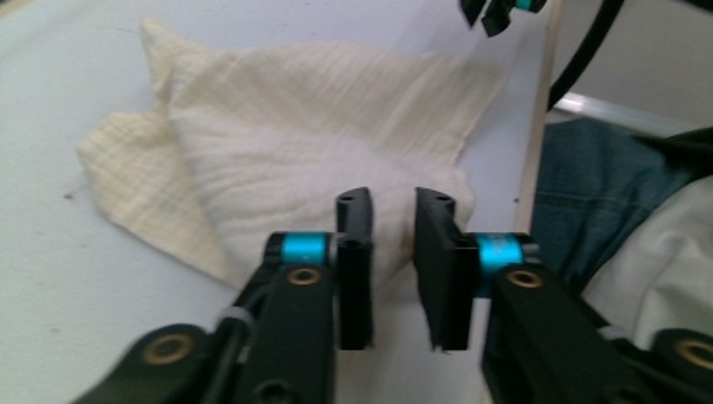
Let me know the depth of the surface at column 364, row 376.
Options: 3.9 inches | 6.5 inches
6.5 inches
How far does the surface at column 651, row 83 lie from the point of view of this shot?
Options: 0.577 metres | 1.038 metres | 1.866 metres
1.038 metres
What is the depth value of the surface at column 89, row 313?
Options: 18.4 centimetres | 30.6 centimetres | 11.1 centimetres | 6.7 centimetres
18.4 centimetres
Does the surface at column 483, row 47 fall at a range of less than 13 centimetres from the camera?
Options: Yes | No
No
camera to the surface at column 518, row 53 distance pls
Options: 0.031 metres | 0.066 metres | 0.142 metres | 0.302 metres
0.302 metres
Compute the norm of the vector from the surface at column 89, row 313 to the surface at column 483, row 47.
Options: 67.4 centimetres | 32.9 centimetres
32.9 centimetres
